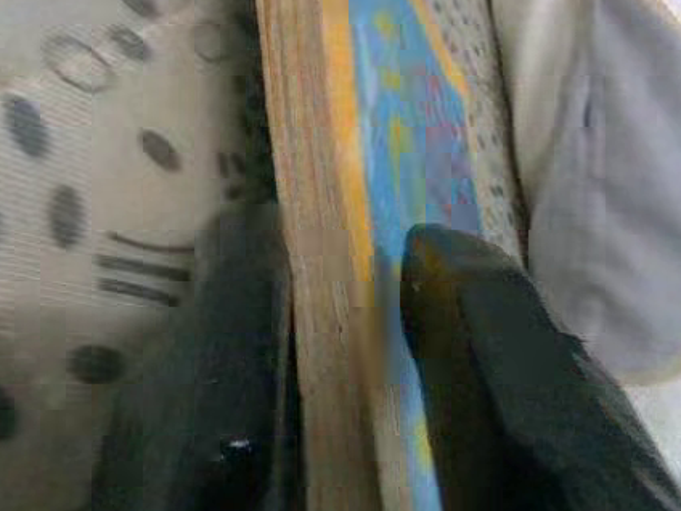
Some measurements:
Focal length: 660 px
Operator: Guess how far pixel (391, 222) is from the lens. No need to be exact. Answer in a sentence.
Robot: The z-distance from the camera to pixel (391, 222) is 0.12 metres.
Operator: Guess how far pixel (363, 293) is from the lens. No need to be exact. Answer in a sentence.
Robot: The z-distance from the camera to pixel (363, 293) is 0.09 metres.
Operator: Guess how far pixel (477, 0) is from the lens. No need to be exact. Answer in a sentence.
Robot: The z-distance from the camera to pixel (477, 0) is 0.39 metres.
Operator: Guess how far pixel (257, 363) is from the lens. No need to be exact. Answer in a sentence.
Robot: The z-distance from the camera to pixel (257, 363) is 0.07 metres.
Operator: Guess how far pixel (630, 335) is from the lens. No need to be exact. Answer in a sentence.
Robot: The z-distance from the camera to pixel (630, 335) is 0.31 metres.
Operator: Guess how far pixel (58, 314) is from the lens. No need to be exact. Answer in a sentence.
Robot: The z-distance from the camera to pixel (58, 314) is 0.08 metres.
